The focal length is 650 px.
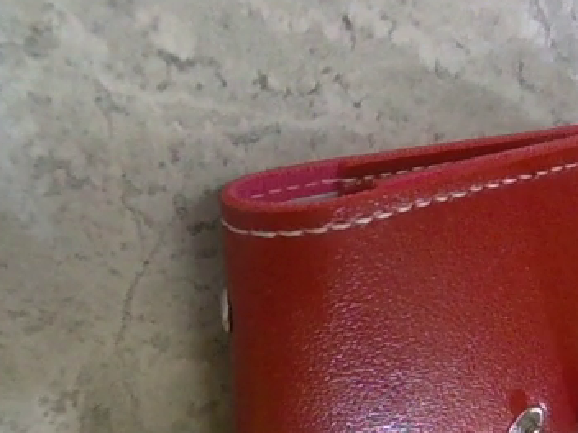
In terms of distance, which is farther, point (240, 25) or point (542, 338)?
point (542, 338)

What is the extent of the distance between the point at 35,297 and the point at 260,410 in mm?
31

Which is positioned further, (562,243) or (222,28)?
(562,243)

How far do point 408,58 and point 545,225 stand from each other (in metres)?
0.03

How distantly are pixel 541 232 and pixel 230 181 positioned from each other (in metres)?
0.05

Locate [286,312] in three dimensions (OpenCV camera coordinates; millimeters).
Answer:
(0, 12, 77)

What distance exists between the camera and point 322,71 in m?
0.09

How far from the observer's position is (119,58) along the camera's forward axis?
2.80 inches

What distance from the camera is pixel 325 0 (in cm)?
8.1

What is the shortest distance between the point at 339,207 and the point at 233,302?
18 mm

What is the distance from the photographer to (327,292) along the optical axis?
0.08 m

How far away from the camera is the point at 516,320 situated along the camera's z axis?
0.322ft

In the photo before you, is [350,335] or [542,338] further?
[542,338]

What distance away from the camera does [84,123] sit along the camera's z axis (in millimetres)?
72

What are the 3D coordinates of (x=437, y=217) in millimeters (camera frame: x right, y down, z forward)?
(19, 0, 81)

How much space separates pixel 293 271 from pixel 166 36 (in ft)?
0.10

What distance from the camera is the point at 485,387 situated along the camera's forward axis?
10.1cm

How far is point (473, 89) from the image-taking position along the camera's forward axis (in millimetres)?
100

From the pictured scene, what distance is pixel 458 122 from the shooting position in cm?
10.1

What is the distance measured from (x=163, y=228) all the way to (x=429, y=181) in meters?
0.03

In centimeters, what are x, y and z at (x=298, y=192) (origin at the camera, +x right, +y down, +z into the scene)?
(0.1, -0.3, 8.5)
